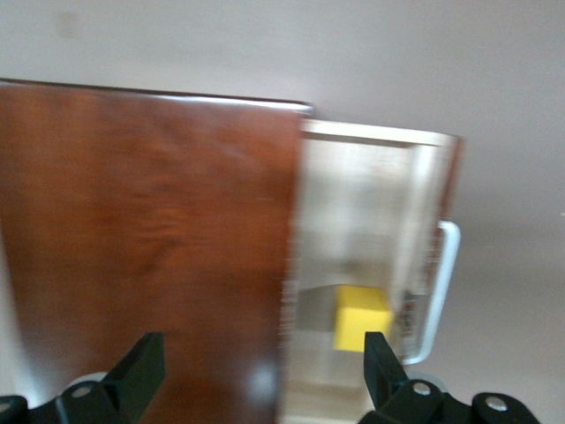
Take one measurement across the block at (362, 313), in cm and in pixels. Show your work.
True size ~ 6.7 cm
Endpoints: (360, 351), (365, 287)
Apparent size = sqrt((365 - 360)**2 + (351 - 287)**2) = 64 px
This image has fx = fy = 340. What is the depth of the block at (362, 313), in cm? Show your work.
Distance from the camera = focal length * true size / apparent size = 340 * 6.7 / 64 = 35.6 cm
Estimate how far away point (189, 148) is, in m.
0.26
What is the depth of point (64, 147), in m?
0.26
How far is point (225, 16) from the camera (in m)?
0.42
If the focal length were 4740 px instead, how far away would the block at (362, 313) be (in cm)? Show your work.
Distance from the camera = focal length * true size / apparent size = 4740 * 6.7 / 64 = 496.2 cm
